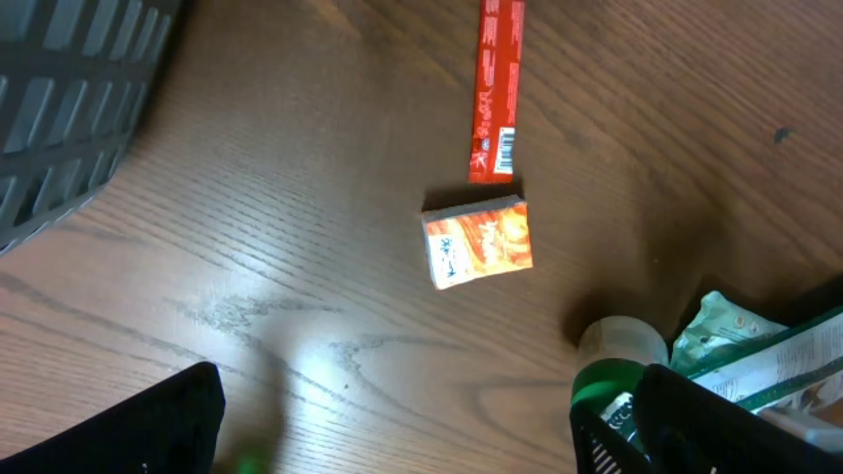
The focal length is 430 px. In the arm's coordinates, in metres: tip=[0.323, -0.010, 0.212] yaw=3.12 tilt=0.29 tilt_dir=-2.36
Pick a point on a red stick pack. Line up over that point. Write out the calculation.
Red stick pack: at (488, 132)
Going straight down, the gripper lands at: (361, 207)
Error right in the picture ≈ 0.088 m
Error up in the picture ≈ 0.054 m
Picture right, in the arm's axes = (cos(yaw), sin(yaw)) = (cos(3.12), sin(3.12)) = (-1.000, 0.022)
Picture up, in the arm's axes = (-sin(yaw), cos(yaw)) = (-0.022, -1.000)
Move = error right × picture right + error up × picture up = 0.088 × (-1.000, 0.022) + 0.054 × (-0.022, -1.000) = (-0.089, -0.052) m
Goal = tip + move = (0.323, -0.010) + (-0.089, -0.052) = (0.234, -0.062) m
Distance to move = √((-0.089)² + (-0.052)²) = 0.103 m
Lined up to begin with (within 0.02 m)? 0.103 ≥ 0.02, so no
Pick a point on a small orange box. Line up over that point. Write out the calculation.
Small orange box: at (476, 232)
Going straight down, the gripper lands at: (361, 207)
Error right in the picture ≈ 0.075 m
Error up in the picture ≈ -0.012 m
Picture right, in the arm's axes = (cos(yaw), sin(yaw)) = (cos(3.12), sin(3.12)) = (-1.000, 0.022)
Picture up, in the arm's axes = (-sin(yaw), cos(yaw)) = (-0.022, -1.000)
Move = error right × picture right + error up × picture up = 0.075 × (-1.000, 0.022) + (-0.012) × (-0.022, -1.000) = (-0.075, 0.014) m
Goal = tip + move = (0.323, -0.010) + (-0.075, 0.014) = (0.248, 0.004) m
Distance to move = √((-0.075)² + 0.014²) = 0.076 m
Lined up to begin with (within 0.02 m)? 0.076 ≥ 0.02, so no
